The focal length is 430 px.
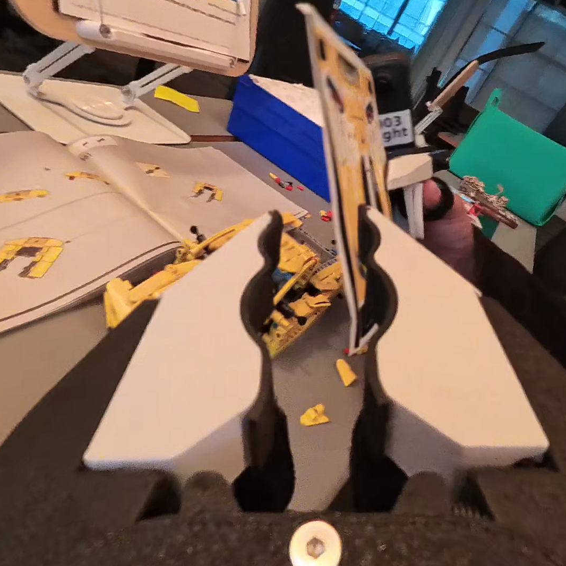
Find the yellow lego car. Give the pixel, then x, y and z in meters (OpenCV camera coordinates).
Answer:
[285,289], at (0.004, 0.003, 0.351)

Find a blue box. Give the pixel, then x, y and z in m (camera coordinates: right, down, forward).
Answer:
(274, 128), at (-0.012, -0.265, 0.715)

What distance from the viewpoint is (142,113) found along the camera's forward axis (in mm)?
649

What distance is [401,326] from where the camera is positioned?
0.086 m

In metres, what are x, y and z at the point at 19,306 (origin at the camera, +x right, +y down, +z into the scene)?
(-0.171, 0.013, 0.303)

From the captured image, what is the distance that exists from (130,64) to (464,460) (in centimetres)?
334.1

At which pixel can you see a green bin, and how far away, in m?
(517, 172), 1.367 m

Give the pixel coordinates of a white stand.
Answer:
(95, 31)

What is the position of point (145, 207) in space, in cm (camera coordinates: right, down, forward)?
(-13.4, -7.7, 43.6)

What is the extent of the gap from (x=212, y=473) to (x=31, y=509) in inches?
0.93

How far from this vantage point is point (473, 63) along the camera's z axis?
1.413 meters

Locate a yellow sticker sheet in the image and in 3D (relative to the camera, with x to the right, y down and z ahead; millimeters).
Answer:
(349, 162), at (28, -51, 174)

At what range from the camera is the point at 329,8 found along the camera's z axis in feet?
5.452

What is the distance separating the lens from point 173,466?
6.7cm

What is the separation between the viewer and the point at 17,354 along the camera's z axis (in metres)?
0.281

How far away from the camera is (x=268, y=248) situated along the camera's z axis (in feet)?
0.385

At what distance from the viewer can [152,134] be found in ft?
2.001
